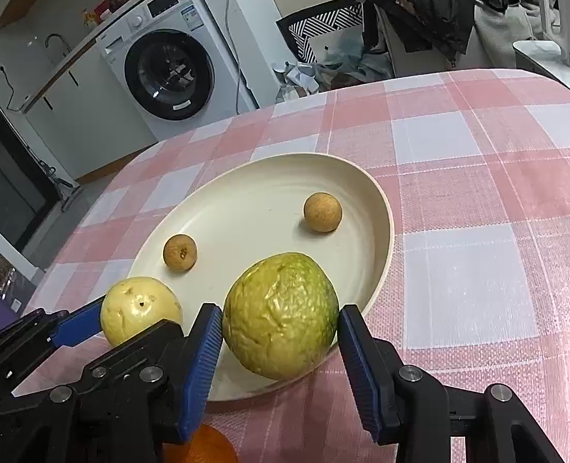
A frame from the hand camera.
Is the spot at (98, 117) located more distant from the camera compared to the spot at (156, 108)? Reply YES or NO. YES
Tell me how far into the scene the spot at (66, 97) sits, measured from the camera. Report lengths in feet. 5
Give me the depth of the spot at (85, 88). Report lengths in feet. 5
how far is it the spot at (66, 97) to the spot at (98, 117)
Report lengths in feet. 1
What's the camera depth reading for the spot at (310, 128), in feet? 1
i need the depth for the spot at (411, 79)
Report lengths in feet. 1
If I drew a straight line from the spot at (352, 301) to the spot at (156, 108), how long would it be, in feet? 5
